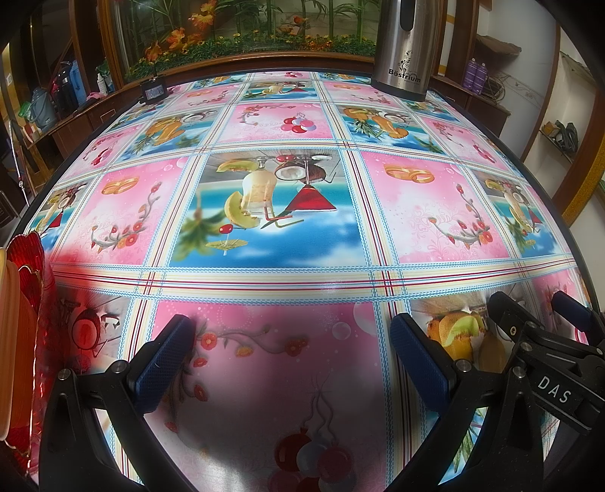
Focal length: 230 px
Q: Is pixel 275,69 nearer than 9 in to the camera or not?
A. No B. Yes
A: A.
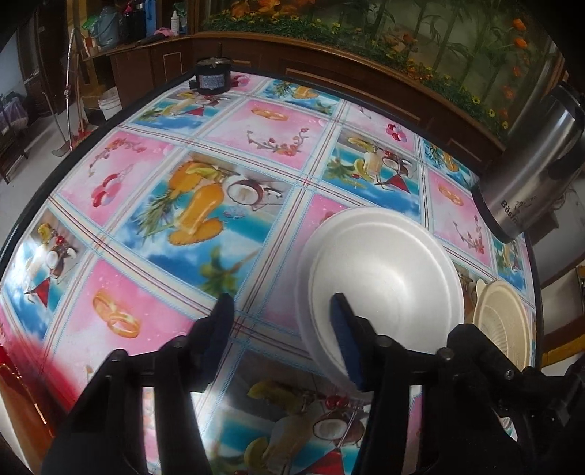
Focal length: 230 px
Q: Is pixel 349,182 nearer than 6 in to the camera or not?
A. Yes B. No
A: B.
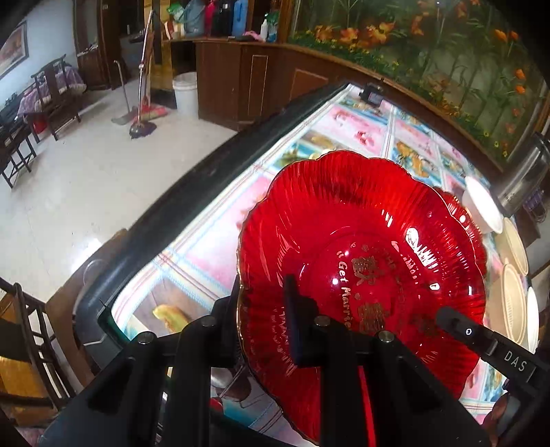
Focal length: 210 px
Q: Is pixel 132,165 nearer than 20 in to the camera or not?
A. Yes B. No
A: B.
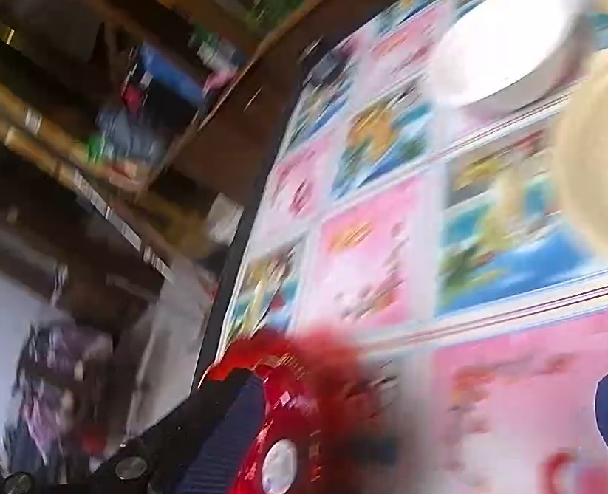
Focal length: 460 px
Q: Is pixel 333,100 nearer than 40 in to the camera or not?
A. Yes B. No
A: A.
